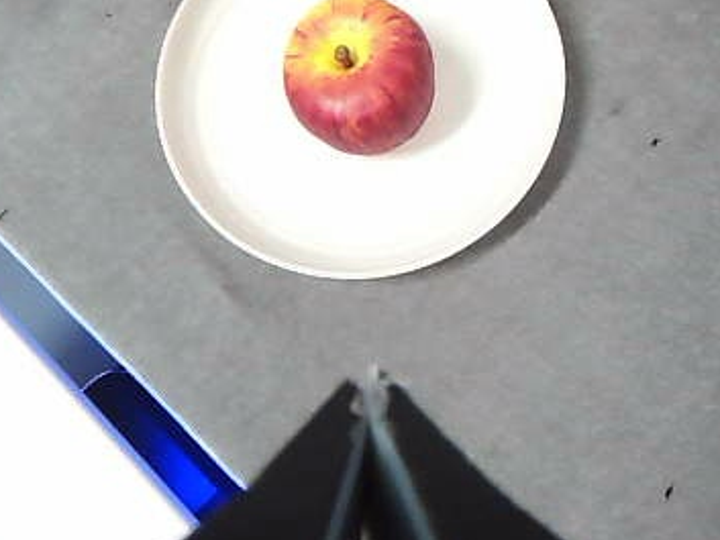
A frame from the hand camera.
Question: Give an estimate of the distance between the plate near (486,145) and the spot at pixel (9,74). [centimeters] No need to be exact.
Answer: approx. 25 cm

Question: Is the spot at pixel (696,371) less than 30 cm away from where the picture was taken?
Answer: no

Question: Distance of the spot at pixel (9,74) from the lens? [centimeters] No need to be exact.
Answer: approx. 49 cm

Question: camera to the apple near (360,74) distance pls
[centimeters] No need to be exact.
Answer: approx. 40 cm

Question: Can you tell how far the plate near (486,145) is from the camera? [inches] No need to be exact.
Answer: approx. 17 in

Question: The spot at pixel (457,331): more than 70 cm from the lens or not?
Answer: no

